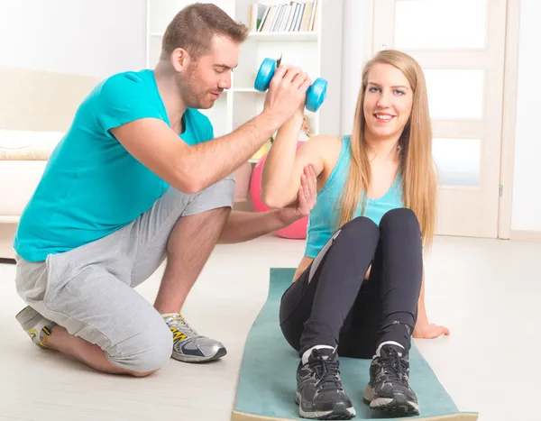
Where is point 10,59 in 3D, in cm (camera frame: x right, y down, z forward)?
(-157, -91, 428)

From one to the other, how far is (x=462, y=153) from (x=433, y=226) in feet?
10.6

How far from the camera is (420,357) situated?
192 centimetres

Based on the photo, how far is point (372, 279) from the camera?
5.39 ft

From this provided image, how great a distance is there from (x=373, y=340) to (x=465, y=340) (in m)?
0.59

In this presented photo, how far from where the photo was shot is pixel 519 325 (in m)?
2.45

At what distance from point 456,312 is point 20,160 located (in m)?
2.01

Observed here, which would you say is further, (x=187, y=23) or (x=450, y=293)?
(x=450, y=293)

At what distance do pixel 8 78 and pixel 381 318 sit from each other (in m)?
3.33

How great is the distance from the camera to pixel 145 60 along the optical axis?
5613 mm

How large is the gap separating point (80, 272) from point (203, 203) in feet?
1.31

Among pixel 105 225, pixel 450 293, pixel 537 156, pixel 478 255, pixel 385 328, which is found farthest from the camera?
pixel 537 156

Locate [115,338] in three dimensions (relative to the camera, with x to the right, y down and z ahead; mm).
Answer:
(-366, 303, 1674)

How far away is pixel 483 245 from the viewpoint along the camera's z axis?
4637mm

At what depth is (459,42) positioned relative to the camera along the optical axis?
5047 mm

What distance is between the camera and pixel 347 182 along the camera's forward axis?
1923 millimetres

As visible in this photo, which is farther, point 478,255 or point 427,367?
point 478,255

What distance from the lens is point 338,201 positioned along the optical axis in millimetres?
1917

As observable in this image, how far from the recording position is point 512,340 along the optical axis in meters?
2.24

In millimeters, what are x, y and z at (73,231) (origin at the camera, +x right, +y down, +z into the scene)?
(-486, 51, 1746)

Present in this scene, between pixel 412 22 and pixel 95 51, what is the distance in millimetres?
2298

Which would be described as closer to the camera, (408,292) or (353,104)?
(408,292)

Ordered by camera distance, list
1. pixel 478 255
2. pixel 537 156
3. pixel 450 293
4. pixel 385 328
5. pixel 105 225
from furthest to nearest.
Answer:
pixel 537 156 → pixel 478 255 → pixel 450 293 → pixel 105 225 → pixel 385 328
